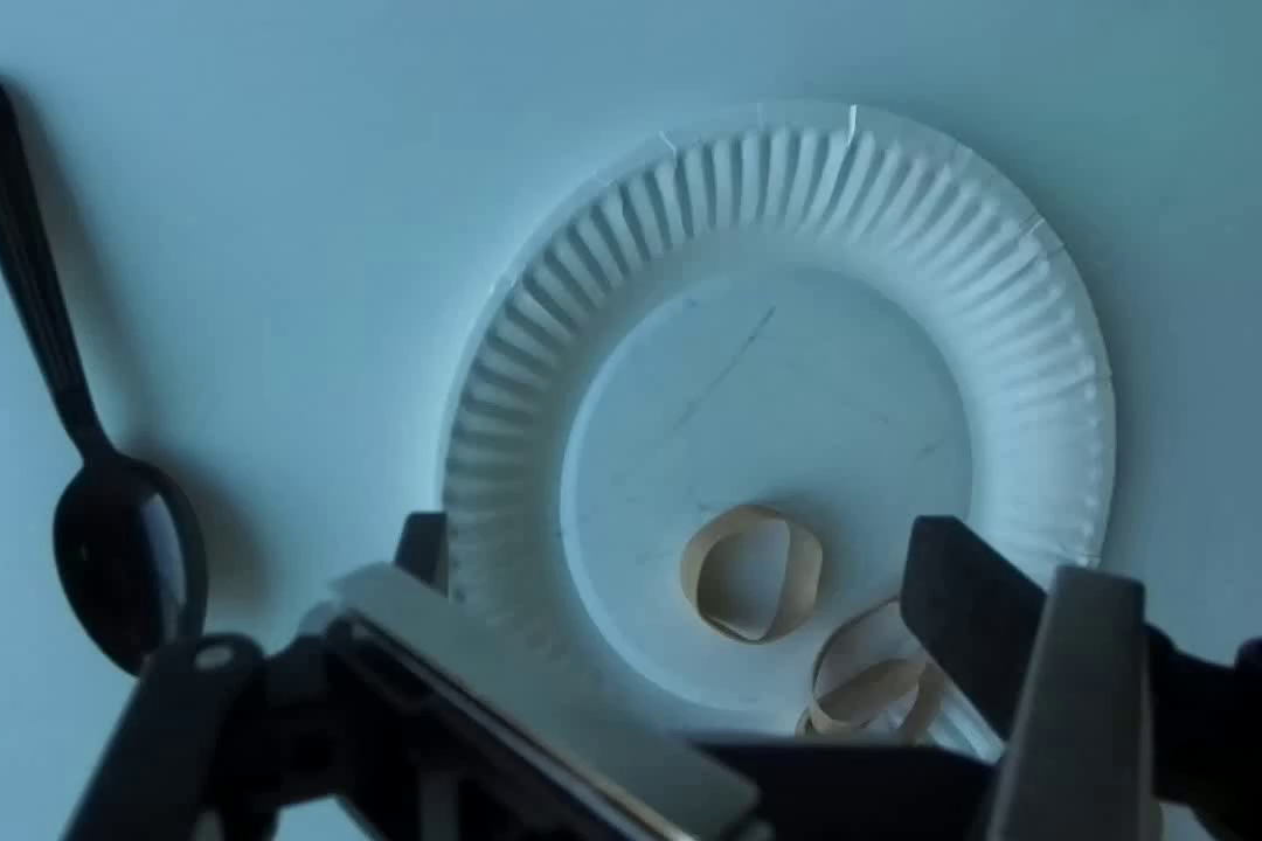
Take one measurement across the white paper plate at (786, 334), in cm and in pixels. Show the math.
Physical size ≈ 16.1 cm
Edge pixels: (617, 166), (861, 608)
Size in the image = sqrt((861 - 617)^2 + (608 - 166)^2) = 505 px
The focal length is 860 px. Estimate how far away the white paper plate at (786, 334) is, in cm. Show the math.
Distance = focal length * physical size / size in the image = 860 * 16.1 / 505 = 27.4 cm
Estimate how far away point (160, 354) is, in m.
0.226
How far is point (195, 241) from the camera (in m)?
0.225
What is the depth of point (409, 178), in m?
0.235
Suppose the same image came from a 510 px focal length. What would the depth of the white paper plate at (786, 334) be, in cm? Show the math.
Distance = focal length * physical size / size in the image = 510 * 16.1 / 505 = 16.3 cm
